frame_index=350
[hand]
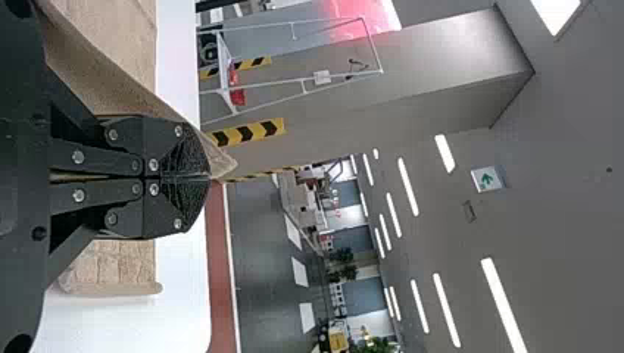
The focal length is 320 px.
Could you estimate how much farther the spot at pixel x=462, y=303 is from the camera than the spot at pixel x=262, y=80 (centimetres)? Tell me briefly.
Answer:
234cm.
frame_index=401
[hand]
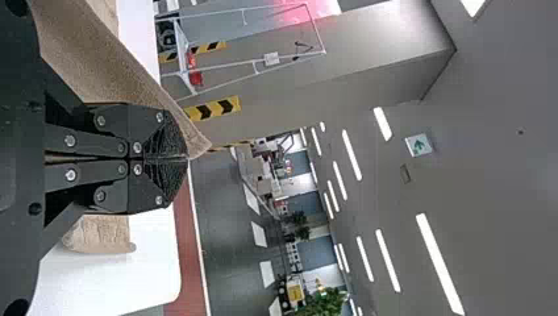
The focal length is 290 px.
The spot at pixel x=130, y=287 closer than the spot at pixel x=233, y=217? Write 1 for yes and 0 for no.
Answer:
1
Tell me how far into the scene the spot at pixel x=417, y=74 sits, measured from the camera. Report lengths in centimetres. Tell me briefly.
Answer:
About 265cm from the camera.
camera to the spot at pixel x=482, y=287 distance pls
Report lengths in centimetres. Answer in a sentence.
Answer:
I'd say 291cm.
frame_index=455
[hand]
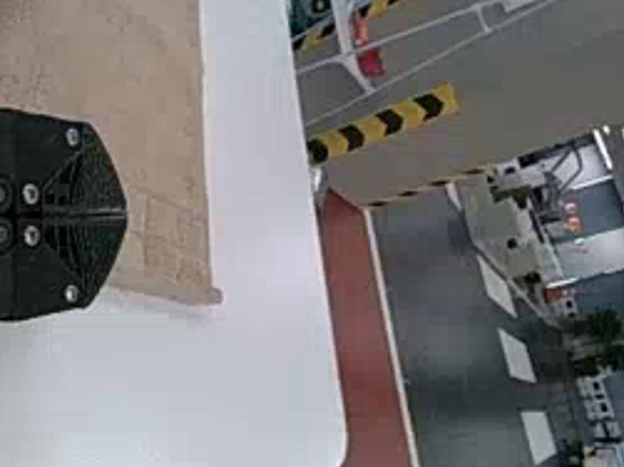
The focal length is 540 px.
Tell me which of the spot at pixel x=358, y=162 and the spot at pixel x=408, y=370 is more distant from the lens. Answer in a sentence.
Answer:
It's the spot at pixel x=408, y=370.
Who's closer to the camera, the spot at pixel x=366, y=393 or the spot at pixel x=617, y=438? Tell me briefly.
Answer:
The spot at pixel x=366, y=393, by the look of it.
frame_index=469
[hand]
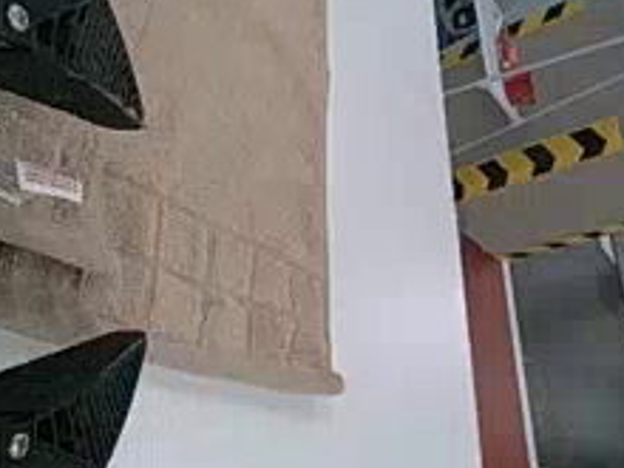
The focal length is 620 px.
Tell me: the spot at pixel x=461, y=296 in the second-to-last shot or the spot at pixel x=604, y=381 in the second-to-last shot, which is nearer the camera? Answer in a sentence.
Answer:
I'd say the spot at pixel x=461, y=296 in the second-to-last shot.
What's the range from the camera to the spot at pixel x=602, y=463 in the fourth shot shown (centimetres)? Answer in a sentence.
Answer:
The camera is 373cm from the spot at pixel x=602, y=463 in the fourth shot shown.
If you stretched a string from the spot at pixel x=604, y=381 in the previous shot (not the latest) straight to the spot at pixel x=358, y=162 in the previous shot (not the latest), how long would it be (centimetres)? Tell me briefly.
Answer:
Just about 1394cm.
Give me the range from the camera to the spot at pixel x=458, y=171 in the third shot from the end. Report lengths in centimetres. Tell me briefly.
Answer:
Roughly 282cm.
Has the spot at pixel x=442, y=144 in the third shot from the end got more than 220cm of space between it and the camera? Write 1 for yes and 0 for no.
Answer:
1
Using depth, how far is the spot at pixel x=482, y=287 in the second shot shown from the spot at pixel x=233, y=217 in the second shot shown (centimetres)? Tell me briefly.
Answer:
roughly 360cm
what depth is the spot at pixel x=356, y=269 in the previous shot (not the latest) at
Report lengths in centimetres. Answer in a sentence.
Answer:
The camera is 296cm from the spot at pixel x=356, y=269 in the previous shot (not the latest).
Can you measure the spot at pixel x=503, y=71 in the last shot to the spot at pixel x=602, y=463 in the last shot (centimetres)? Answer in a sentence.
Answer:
It comes to 287cm.
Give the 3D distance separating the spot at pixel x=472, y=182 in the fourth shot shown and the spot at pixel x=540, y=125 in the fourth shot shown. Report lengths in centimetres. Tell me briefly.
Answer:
Somewhere around 34cm.
